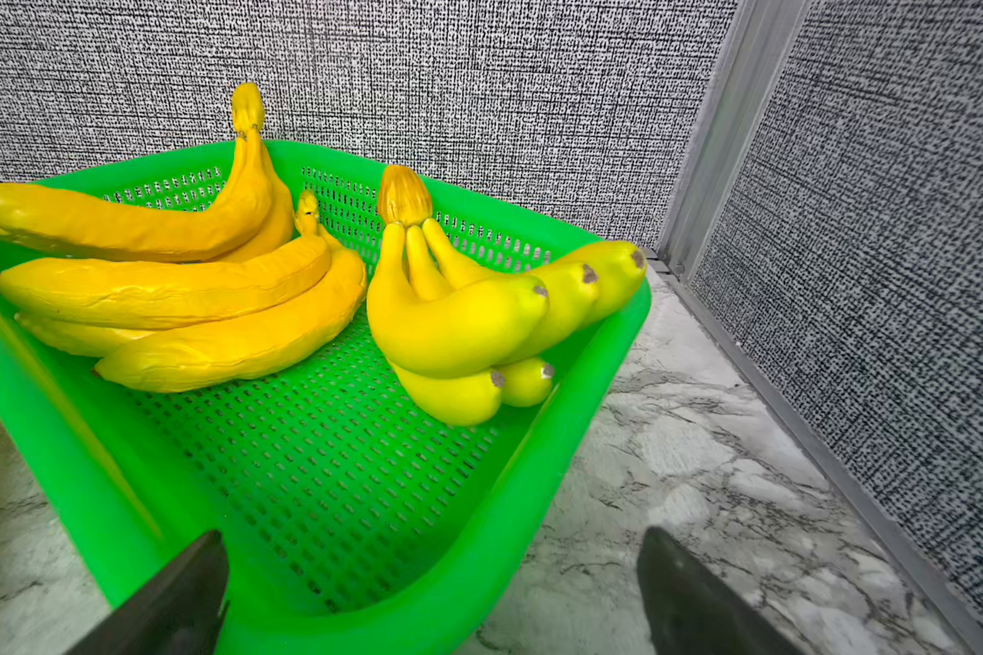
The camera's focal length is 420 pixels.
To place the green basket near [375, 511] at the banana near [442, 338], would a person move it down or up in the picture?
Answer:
up
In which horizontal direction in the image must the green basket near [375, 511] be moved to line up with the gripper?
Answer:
right
